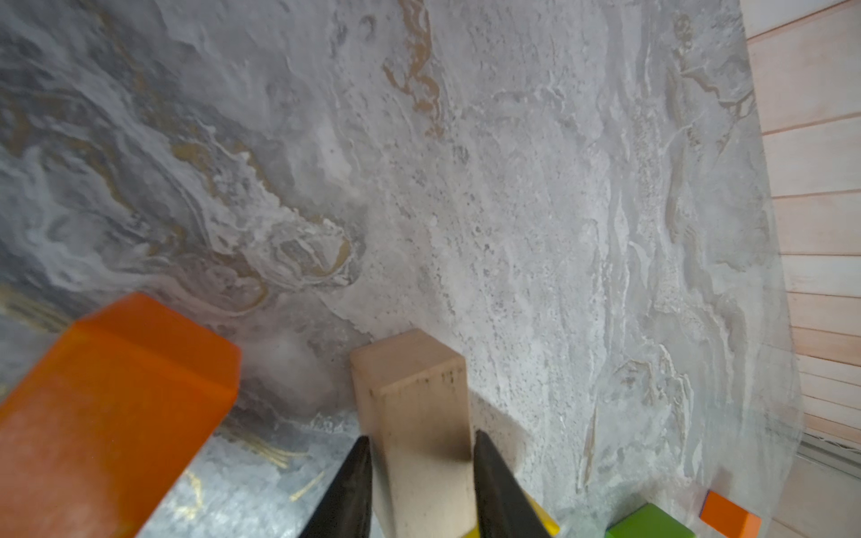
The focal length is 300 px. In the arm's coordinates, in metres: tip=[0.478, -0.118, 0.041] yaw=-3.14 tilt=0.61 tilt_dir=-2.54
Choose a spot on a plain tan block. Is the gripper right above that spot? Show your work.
Plain tan block: at (415, 410)
Spot straight below the gripper: (422, 445)
Gap right in the picture ≈ -0.007 m
Gap up in the picture ≈ 0.017 m
Picture right, in the arm's axes = (cos(yaw), sin(yaw)) = (cos(-3.14), sin(-3.14)) = (-1.000, -0.002)
Picture up, in the arm's axes = (-sin(yaw), cos(yaw)) = (0.002, -1.000)
Move = gap right * picture right + gap up * picture up = -0.007 * (-1.000, -0.002) + 0.017 * (0.002, -1.000) = (0.007, -0.017) m
New position = tip + move = (0.478, -0.118) + (0.007, -0.017) = (0.485, -0.135) m
Distance to move = sqrt(0.007^2 + (-0.017)^2) = 0.018 m
Lined up (within 0.02 m)? 0.018 < 0.02, so yes
